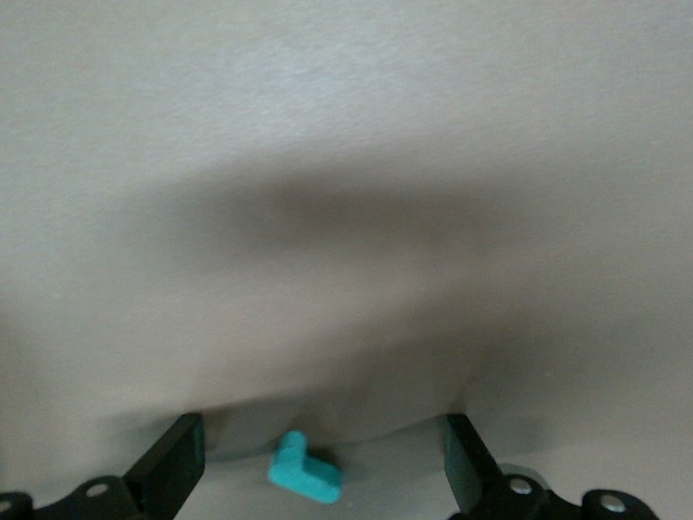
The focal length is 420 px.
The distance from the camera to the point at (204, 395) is 14 cm.
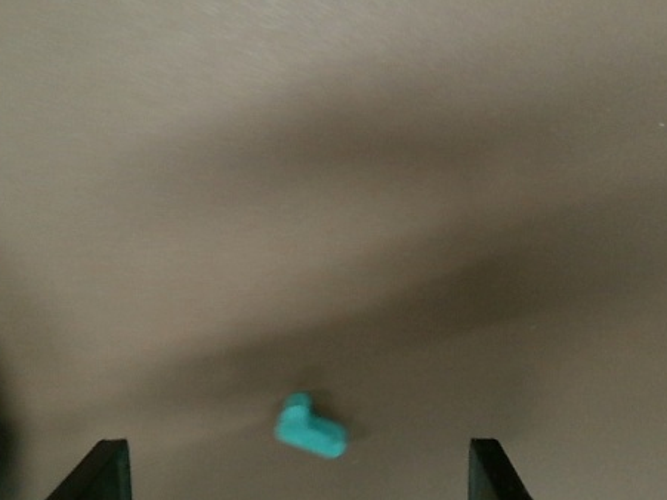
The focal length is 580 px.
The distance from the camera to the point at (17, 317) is 21 cm.
